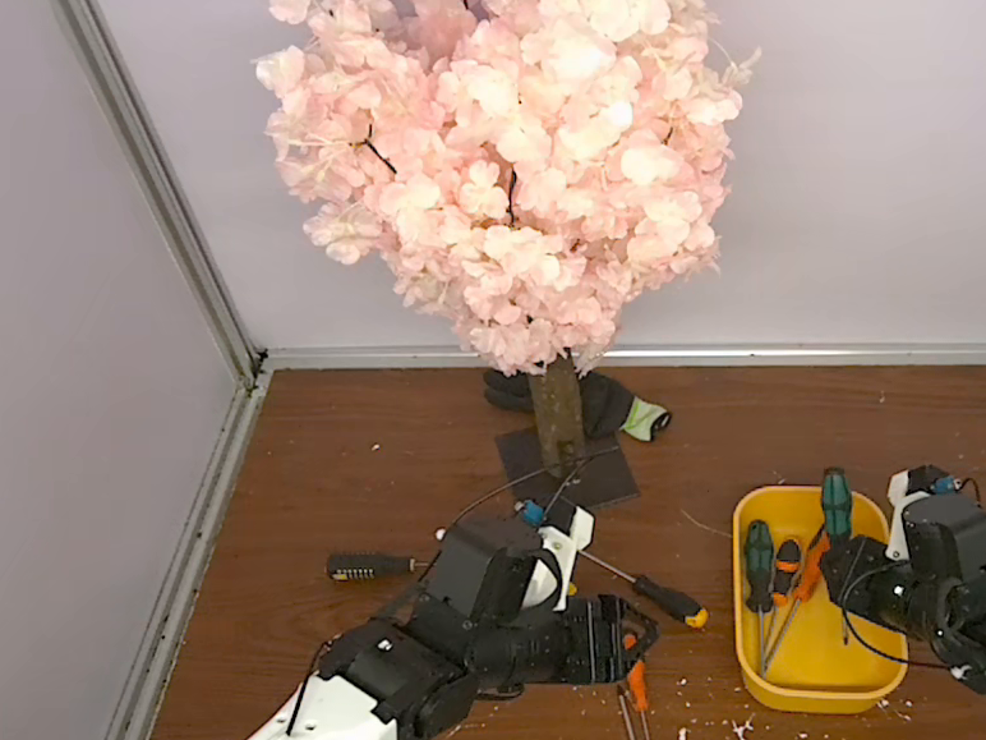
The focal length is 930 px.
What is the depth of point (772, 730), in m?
0.904
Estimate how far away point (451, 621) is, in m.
0.614
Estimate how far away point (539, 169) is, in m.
0.620
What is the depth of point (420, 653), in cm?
59.4
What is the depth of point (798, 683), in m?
0.930
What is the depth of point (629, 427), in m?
1.150
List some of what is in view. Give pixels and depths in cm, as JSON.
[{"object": "small orange black screwdriver", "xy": [784, 565], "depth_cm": 100.2}, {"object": "dark metal tree base plate", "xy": [604, 477], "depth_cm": 111.3}, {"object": "pink artificial blossom tree", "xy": [528, 138], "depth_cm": 62.6}, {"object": "black green work glove", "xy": [609, 409], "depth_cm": 115.3}, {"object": "black screwdriver yellow cap", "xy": [699, 616], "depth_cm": 96.6}, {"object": "black yellow stubby screwdriver", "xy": [342, 570], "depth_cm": 100.4}]
